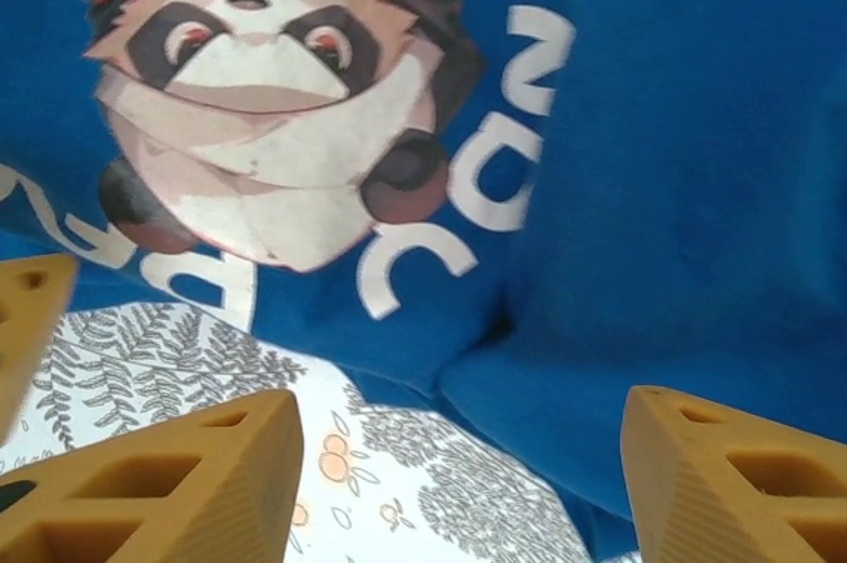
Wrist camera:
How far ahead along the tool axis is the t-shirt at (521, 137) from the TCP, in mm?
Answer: About 77 mm
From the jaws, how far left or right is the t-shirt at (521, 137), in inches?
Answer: Right 0.6 in
